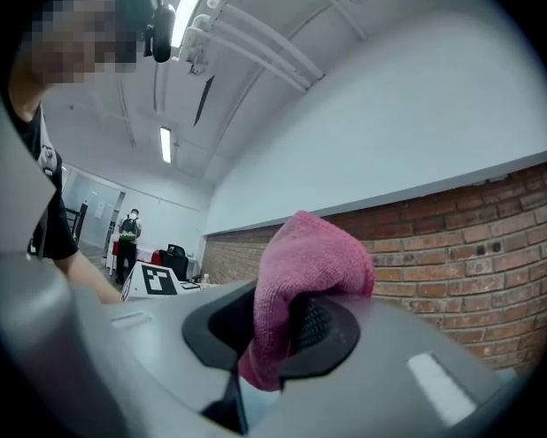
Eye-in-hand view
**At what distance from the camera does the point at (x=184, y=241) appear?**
342.3 cm

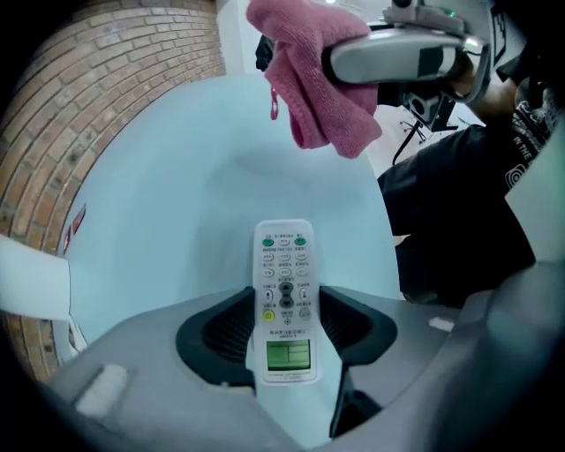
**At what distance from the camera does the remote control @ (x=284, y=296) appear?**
8.6 cm

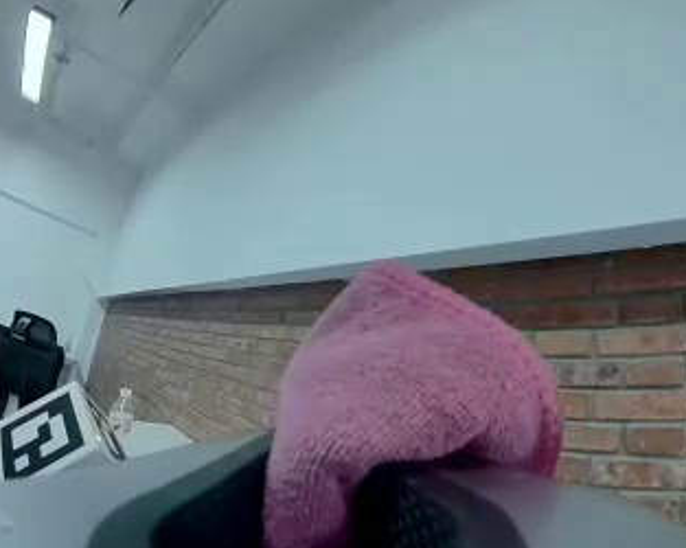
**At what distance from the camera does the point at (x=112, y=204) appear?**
346.6 cm

